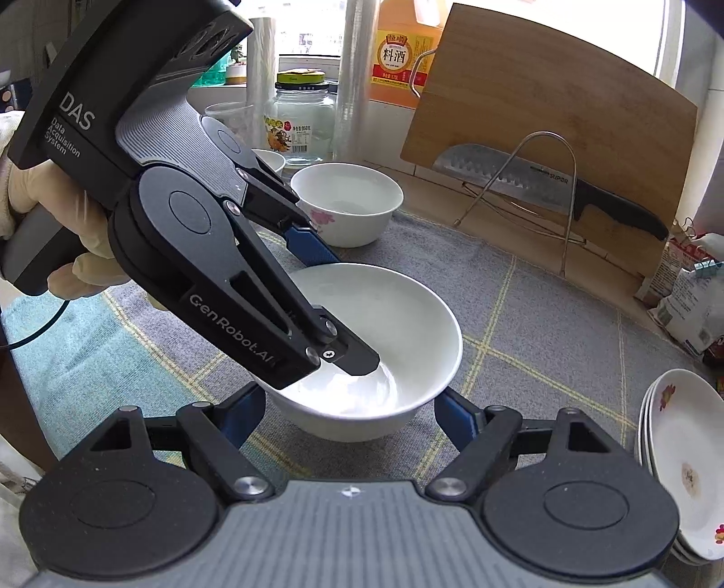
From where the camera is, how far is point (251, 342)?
0.097 meters

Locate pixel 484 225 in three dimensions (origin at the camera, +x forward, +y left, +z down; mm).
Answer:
(396, -171, -106)

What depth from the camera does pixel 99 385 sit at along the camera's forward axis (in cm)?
18.9

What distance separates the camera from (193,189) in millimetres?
101

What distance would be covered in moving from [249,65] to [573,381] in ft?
2.009

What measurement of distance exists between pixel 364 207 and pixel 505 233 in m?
0.187

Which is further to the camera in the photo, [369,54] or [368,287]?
[369,54]

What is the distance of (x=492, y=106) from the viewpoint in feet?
1.047

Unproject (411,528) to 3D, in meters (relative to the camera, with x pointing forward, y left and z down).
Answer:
(0.046, -0.010, 0.036)

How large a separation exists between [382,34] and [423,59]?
0.257 feet

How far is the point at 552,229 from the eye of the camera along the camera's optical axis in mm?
414

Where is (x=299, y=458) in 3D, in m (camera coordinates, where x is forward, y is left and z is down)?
(0.180, 0.029, 0.087)

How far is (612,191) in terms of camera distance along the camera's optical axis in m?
0.279

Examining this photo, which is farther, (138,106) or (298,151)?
(298,151)

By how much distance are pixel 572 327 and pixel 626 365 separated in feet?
0.246

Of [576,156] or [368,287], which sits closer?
[368,287]

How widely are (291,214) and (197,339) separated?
0.408 ft

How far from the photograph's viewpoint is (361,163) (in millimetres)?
490

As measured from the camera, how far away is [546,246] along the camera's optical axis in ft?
1.259

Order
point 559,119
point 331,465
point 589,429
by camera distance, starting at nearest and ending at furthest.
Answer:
point 589,429 < point 331,465 < point 559,119

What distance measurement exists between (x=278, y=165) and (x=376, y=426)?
339 mm

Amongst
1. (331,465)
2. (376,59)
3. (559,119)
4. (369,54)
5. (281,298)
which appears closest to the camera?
(281,298)

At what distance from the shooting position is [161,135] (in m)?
0.097
